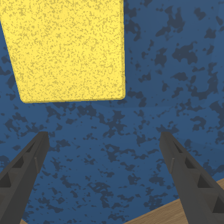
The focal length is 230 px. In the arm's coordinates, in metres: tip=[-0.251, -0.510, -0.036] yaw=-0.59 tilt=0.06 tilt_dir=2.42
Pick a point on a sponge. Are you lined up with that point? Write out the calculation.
Sponge: at (64, 37)
Where the gripper would land: (108, 109)
Gap right in the image ≈ -0.024 m
Gap up in the image ≈ 0.061 m
Image right, in the arm's axes = (cos(yaw), sin(yaw)) = (cos(-0.59), sin(-0.59)) = (0.831, -0.556)
Image up, in the arm's axes = (-sin(yaw), cos(yaw)) = (0.556, 0.831)
Move = gap right · image right + gap up · image up = -0.024 · (0.831, -0.556) + 0.061 · (0.556, 0.831) = (0.014, 0.064) m
New position = tip + move = (-0.251, -0.510) + (0.014, 0.064) = (-0.237, -0.446) m
Distance to move = √(0.014² + 0.064²) = 0.066 m
Lined up (within 0.02 m)? 0.066 ≥ 0.02, so no
